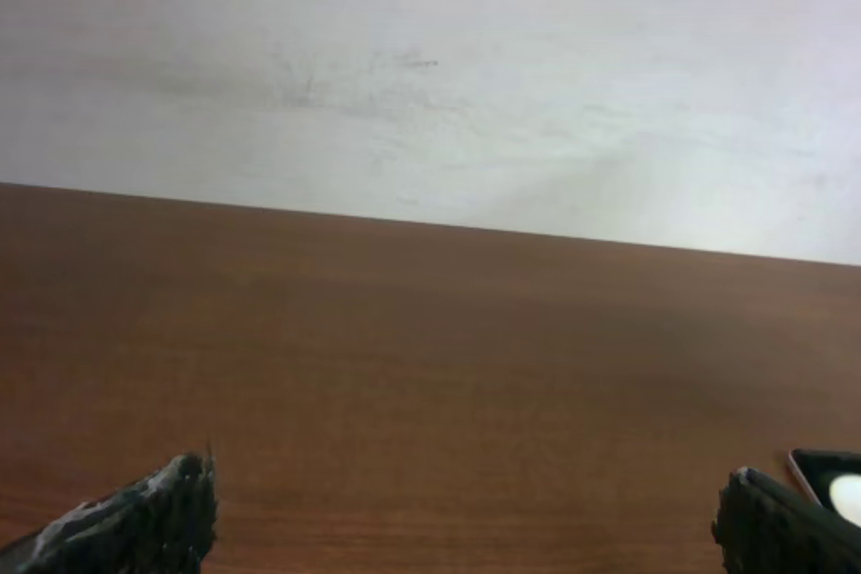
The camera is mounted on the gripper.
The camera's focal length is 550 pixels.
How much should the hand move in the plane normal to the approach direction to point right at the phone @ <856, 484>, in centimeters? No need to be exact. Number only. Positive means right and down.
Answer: (+24, +18)
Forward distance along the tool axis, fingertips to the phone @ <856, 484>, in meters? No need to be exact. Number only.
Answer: 0.18
